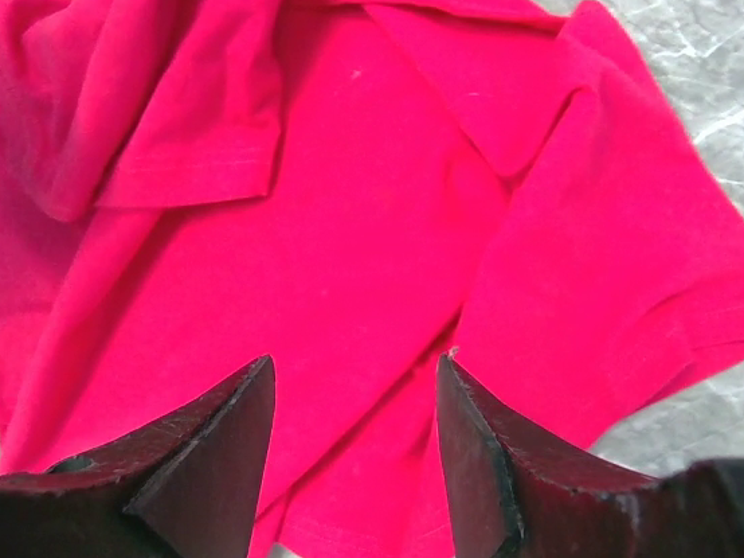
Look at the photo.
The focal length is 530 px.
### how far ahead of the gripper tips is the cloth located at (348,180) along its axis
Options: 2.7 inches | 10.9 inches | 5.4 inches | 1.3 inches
5.4 inches

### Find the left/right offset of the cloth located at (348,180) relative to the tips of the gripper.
left by 0.3 inches

